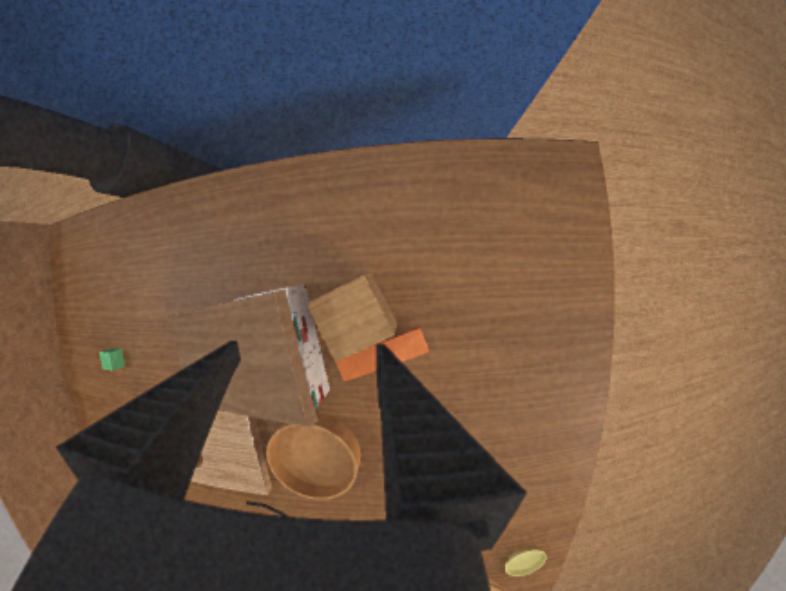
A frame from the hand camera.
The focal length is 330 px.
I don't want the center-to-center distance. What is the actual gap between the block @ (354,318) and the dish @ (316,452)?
roughly 7.1 cm
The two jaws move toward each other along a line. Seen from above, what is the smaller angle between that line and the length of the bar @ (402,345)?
roughly 22°
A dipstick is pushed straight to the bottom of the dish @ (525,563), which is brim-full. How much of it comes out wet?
roughly 0.8 cm
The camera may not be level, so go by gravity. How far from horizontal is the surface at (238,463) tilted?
roughly 0°
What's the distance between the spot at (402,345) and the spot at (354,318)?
roughly 6.0 cm
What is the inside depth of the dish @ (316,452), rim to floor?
roughly 2.0 cm
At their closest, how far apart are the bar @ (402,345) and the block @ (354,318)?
roughly 0.5 cm
